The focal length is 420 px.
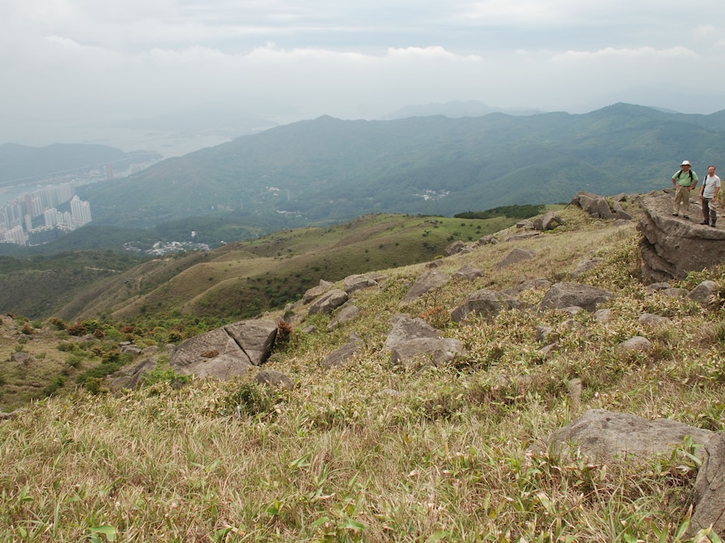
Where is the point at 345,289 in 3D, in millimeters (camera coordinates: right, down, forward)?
(-1158, 1263, 29106)

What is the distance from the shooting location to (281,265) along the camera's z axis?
79.5 m

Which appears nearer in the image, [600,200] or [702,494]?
[702,494]

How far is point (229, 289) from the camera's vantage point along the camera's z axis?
68.8 meters

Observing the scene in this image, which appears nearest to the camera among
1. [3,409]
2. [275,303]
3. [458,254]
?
[3,409]

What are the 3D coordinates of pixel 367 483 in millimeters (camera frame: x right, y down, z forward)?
(49, 1939, 3805)

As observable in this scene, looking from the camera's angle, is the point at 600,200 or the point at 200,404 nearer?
the point at 200,404

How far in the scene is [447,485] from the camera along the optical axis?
11.8 ft

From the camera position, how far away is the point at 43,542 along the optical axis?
324 cm

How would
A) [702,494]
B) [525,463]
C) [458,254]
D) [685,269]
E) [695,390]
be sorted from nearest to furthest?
[702,494]
[525,463]
[695,390]
[685,269]
[458,254]

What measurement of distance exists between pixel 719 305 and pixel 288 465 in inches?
425

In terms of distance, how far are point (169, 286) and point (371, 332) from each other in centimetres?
7161

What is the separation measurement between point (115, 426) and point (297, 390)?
2.85 m

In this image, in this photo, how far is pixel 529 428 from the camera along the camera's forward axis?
15.4 feet

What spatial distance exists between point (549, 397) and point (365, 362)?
5215mm

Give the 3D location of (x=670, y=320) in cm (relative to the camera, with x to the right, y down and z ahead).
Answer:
(688, 110, 925)

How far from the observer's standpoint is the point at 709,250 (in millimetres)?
12638

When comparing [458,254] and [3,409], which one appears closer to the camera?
[3,409]

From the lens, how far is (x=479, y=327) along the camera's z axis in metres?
12.3

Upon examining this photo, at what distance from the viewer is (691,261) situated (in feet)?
42.6

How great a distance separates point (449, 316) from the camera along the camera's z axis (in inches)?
619

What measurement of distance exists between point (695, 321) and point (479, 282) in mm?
11507

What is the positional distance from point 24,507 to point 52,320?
34119mm
